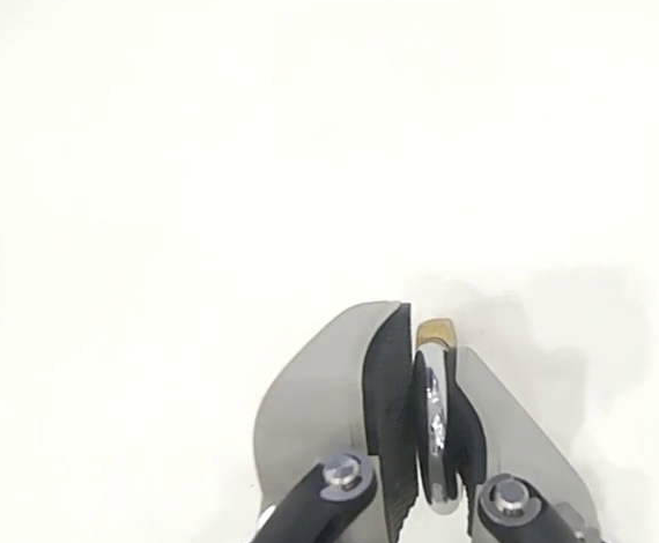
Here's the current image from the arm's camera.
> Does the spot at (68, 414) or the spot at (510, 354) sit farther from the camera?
spot at (68, 414)
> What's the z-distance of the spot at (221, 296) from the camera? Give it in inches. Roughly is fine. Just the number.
7
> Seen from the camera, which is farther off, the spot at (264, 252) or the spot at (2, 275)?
spot at (2, 275)
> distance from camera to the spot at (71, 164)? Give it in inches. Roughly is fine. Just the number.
8
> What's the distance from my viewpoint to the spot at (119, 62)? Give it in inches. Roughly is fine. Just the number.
8
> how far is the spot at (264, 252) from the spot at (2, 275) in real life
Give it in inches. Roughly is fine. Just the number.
4
